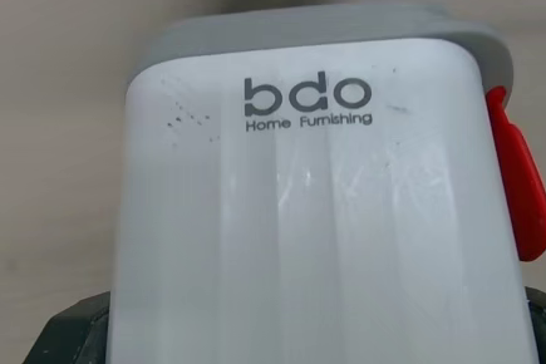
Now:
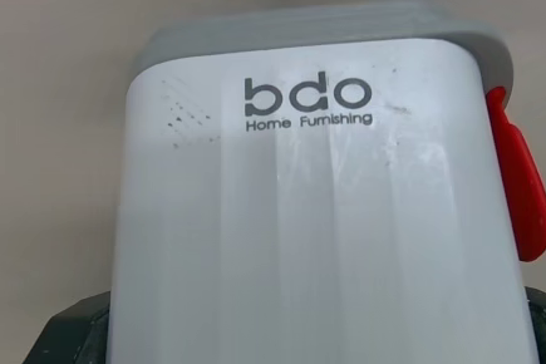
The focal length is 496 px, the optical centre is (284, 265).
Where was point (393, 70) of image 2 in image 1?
moved
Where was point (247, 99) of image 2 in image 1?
moved
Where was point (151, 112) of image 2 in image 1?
moved
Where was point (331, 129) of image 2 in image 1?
moved
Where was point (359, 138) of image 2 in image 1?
moved
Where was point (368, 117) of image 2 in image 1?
moved
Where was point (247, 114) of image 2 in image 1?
moved
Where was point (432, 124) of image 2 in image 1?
moved
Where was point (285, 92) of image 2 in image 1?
moved
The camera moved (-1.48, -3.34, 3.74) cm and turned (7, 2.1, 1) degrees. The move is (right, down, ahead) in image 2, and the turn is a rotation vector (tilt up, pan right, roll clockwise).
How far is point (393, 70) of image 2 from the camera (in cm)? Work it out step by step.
In image 1: it moved, so can't triangulate
Estimated depth ≈ 7.6 cm
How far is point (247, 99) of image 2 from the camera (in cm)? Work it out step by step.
In image 1: it moved, so can't triangulate
Estimated depth ≈ 7.5 cm
